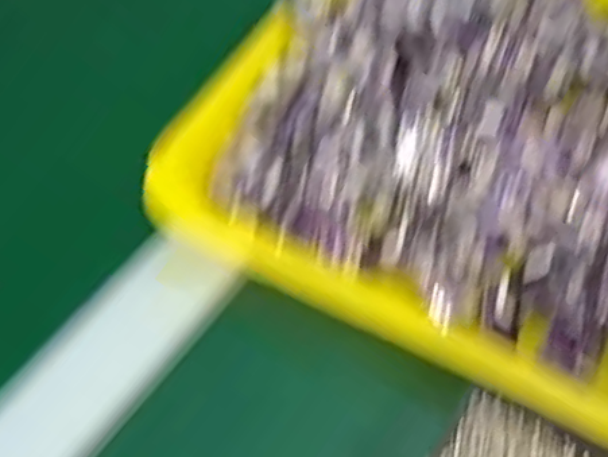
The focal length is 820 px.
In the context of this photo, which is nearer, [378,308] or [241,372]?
[378,308]

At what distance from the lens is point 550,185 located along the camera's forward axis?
0.358 m

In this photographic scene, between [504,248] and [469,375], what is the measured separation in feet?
0.228

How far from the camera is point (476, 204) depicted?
0.367 m

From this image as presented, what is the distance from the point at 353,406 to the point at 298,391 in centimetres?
3.8

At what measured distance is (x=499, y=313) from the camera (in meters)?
0.341

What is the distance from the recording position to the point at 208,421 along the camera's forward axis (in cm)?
53.7

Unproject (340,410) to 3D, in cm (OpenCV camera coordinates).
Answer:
(2.4, 12.2, 54.5)

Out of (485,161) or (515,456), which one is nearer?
(515,456)

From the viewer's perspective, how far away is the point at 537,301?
0.349m

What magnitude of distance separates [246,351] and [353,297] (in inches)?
8.63

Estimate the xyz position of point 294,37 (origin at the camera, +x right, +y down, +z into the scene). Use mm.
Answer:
(-3, -92, 413)

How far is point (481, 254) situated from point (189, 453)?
0.844 feet

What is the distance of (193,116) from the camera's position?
38.6cm

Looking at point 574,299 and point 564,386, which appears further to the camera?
point 574,299

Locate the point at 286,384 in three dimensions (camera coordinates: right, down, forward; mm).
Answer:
(-12, 105, 548)

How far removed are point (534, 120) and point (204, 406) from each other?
0.284m

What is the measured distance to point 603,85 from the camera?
1.331 ft

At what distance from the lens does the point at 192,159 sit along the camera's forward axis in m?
0.379

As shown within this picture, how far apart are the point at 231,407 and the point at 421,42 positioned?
273 mm

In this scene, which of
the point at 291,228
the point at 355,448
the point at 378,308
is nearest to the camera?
the point at 378,308

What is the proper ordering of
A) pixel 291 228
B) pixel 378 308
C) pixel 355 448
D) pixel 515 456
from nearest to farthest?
pixel 515 456 → pixel 378 308 → pixel 291 228 → pixel 355 448

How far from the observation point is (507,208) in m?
0.363
